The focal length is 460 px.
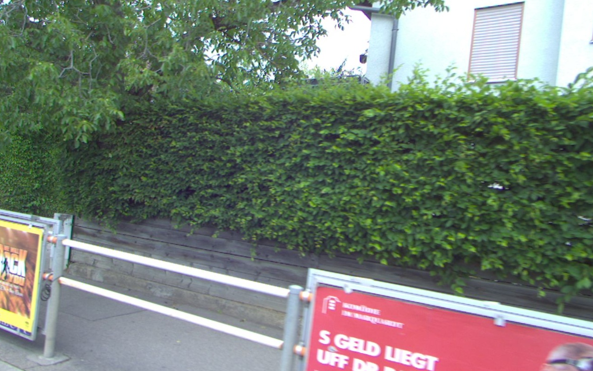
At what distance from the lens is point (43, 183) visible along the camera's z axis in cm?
1608

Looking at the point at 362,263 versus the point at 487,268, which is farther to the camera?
the point at 362,263

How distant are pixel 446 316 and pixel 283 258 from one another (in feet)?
6.07

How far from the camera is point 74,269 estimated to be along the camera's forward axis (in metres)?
6.61

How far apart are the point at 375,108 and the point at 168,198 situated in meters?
2.81

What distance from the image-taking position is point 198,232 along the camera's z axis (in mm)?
5943

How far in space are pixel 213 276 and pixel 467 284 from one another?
2.97 meters

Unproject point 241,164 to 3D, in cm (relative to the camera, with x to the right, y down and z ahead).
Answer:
(-66, -24, 537)

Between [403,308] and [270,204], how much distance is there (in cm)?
180

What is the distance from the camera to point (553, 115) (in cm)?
430

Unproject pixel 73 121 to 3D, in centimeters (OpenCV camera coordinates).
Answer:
(-235, -65, 465)

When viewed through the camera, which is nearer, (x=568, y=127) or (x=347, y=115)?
(x=568, y=127)

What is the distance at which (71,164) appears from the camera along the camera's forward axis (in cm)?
646

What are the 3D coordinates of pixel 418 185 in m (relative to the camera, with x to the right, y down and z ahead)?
(1.17, 0.01, 4.64)

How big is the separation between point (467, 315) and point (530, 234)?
0.98 metres

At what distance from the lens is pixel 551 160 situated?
4.22 m

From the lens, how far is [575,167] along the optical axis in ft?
13.6

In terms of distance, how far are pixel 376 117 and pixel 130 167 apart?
3.37m

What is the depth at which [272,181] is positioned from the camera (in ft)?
17.1

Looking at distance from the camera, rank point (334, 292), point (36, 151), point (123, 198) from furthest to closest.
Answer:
point (36, 151) > point (123, 198) > point (334, 292)

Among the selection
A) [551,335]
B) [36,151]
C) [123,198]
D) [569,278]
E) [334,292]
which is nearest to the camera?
[569,278]

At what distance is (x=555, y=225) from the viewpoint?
14.1 ft

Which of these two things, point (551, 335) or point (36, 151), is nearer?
point (551, 335)
